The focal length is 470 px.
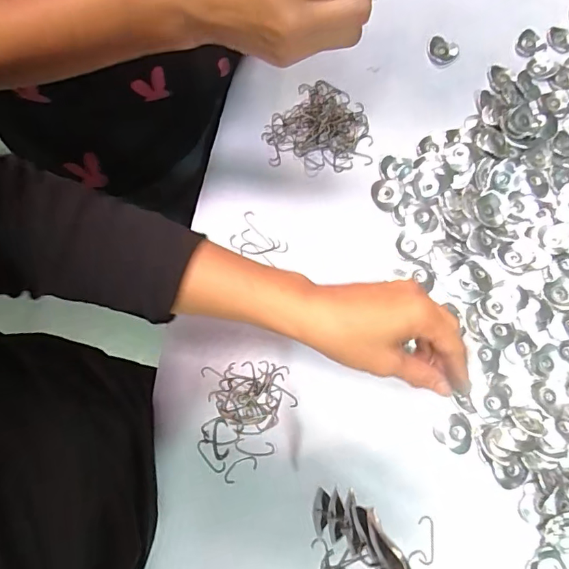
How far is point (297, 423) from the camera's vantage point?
44.3cm

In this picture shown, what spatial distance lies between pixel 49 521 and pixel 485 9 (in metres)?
0.711

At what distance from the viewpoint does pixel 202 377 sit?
1.471 ft

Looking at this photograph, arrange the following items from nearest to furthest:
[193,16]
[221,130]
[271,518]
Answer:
[193,16] → [271,518] → [221,130]

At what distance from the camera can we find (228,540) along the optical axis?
403mm

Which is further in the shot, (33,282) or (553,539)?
(553,539)

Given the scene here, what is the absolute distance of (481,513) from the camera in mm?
431

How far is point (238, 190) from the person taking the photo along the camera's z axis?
510 mm

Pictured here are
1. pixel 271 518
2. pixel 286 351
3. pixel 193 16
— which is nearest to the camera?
pixel 193 16

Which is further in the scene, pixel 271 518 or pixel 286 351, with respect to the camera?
pixel 286 351

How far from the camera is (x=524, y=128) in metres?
0.535

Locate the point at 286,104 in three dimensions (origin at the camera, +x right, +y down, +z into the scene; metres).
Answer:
(0.003, -0.208, 0.541)

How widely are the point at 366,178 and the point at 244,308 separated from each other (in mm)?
282

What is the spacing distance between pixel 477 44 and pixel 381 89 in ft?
0.464

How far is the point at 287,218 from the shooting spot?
0.502 metres

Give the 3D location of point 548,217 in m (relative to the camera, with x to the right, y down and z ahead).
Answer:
(0.288, -0.074, 0.513)

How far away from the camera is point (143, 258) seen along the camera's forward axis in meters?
0.305

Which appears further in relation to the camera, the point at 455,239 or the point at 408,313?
the point at 455,239

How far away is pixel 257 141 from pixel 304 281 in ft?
0.868

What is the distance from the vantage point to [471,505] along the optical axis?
1.418ft

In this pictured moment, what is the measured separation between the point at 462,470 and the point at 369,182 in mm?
307

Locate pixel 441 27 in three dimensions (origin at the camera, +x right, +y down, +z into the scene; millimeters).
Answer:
(196, -321, 585)

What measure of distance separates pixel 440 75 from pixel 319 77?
5.89 inches
